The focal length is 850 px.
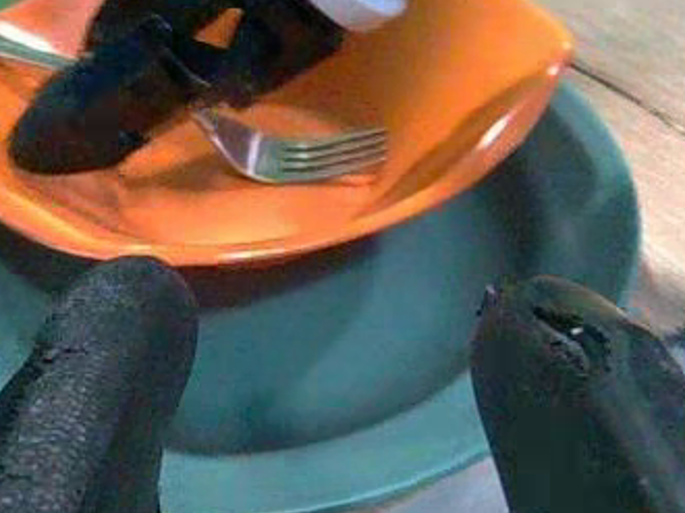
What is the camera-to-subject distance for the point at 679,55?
37.0cm

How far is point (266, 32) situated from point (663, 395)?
16.7 cm

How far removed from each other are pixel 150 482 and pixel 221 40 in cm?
18.7

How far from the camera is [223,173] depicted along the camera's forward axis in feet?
0.98

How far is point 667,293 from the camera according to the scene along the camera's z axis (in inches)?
10.56

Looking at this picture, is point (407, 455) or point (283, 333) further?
point (283, 333)

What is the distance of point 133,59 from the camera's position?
221 mm

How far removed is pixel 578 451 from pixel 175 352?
4.0 centimetres

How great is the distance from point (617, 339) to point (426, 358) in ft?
0.54

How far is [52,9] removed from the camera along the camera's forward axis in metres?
0.30

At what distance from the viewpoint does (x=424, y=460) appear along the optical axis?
201 mm

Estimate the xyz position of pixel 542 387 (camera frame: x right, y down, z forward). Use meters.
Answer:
(0.019, 0.013, 0.084)

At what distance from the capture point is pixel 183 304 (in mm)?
92

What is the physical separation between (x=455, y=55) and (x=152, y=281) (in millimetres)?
209

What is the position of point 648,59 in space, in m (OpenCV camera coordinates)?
(0.128, -0.083, 0.368)

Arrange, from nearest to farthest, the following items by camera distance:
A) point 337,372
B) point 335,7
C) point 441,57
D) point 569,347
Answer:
point 569,347
point 335,7
point 337,372
point 441,57

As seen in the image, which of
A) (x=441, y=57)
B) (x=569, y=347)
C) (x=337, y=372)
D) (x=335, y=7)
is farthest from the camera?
(x=441, y=57)

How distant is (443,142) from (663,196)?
0.09 metres

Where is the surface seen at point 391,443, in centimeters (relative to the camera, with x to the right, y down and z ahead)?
(1.1, 4.5, 20.7)

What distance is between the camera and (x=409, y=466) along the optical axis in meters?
0.20

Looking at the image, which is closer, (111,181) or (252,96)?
(252,96)

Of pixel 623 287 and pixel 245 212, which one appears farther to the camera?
pixel 245 212

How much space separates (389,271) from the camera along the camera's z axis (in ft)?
0.88
